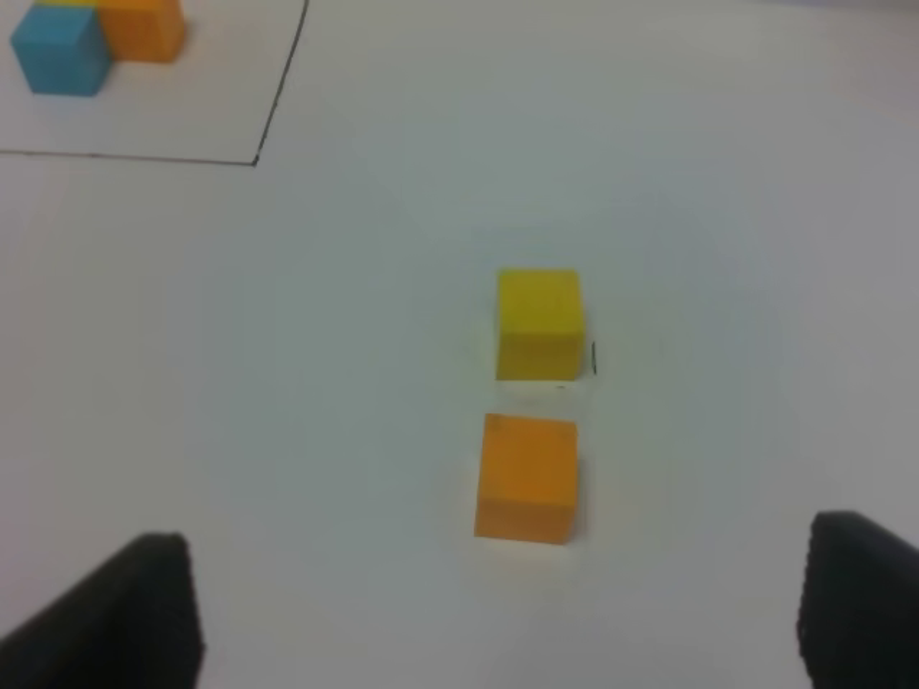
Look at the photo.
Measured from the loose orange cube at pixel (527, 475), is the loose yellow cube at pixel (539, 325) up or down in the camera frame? Up.
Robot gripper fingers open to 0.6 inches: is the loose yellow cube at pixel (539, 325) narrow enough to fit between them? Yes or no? No.
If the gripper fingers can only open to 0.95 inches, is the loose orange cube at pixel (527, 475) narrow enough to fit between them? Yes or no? No.
